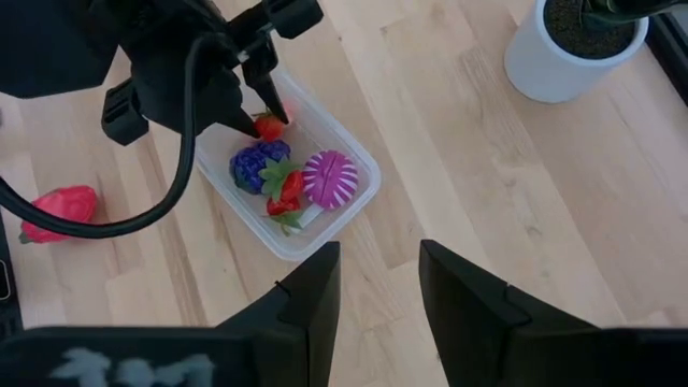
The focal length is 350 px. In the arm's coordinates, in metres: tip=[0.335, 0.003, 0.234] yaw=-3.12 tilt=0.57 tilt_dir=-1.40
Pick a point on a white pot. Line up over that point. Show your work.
White pot: at (569, 43)
Where the gripper would land: (380, 262)
Offset right in the image ≈ 0.168 m
Offset up in the image ≈ 0.185 m
Image right, in the arm's axes = (cos(yaw), sin(yaw)) = (cos(-3.12), sin(-3.12)) = (-1.000, -0.022)
Image up, in the arm's axes = (-sin(yaw), cos(yaw)) = (0.022, -1.000)
Move = offset right × image right + offset up × image up = 0.168 × (-1.000, -0.022) + 0.185 × (0.022, -1.000) = (-0.164, -0.189) m
Target = tip + move = (0.335, 0.003) + (-0.164, -0.189) = (0.171, -0.186) m
Distance to move = √((-0.164)² + (-0.189)²) = 0.250 m
Lined up before moving (within 0.02 m)? 0.250 ≥ 0.02, so no
